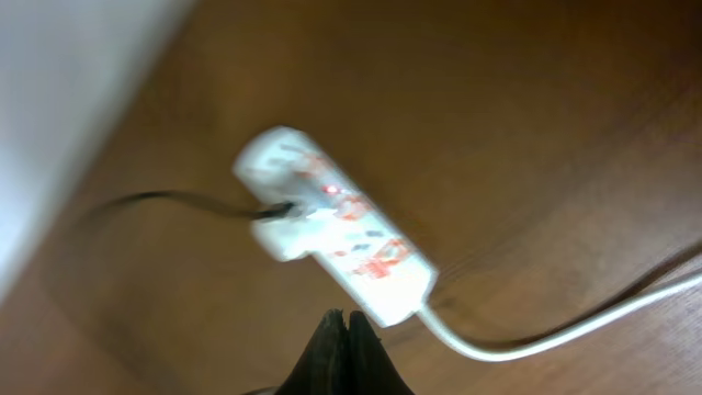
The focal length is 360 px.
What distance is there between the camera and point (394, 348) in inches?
14.02

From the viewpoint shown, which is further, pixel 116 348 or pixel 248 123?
pixel 116 348

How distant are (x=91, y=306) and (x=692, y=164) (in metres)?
0.68

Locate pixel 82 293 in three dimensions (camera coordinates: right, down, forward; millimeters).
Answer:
(-369, 135, 491)

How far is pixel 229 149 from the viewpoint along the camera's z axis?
40.6 cm

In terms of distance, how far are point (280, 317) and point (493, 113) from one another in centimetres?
30.3

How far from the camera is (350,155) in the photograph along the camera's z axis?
362 mm

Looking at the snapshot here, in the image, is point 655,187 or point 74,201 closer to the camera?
point 655,187

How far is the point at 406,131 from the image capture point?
344 millimetres

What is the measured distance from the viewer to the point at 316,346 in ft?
0.23

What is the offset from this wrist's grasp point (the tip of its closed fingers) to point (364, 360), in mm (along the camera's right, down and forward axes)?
(3, -5, -29)

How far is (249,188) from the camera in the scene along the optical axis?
40.0 cm

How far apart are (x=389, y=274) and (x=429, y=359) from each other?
0.319 feet

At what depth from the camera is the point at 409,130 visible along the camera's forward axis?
0.34 meters

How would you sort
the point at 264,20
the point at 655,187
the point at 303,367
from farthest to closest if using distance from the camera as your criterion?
1. the point at 264,20
2. the point at 655,187
3. the point at 303,367

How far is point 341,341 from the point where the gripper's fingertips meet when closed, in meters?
0.01

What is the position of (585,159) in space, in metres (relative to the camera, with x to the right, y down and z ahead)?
(0.201, -0.031, 0.299)

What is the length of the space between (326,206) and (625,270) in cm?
25.8

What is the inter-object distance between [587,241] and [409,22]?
254 mm

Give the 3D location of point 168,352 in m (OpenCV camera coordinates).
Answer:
(-0.227, 0.198, 0.448)

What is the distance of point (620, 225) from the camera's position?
29.3 cm

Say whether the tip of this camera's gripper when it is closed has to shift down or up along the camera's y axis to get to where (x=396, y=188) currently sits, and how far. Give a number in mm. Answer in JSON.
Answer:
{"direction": "up", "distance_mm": 43}

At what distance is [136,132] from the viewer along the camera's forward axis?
448 millimetres

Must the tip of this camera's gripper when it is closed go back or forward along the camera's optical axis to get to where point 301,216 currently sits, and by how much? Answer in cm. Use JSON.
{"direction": "forward", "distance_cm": 23.4}

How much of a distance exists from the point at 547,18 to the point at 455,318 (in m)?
0.28

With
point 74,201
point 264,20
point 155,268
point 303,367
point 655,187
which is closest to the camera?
point 303,367

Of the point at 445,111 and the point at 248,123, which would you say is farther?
the point at 248,123
